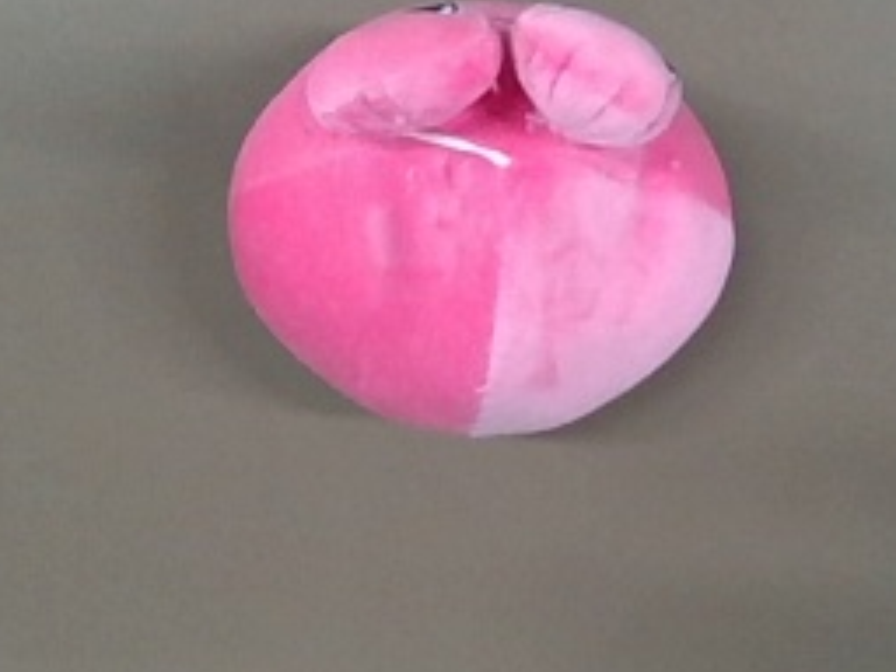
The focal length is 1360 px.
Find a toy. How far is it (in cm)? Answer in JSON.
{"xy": [484, 253], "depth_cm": 44.6}
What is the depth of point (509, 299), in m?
0.45
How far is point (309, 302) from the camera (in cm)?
48.4
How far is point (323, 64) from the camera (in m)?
0.42
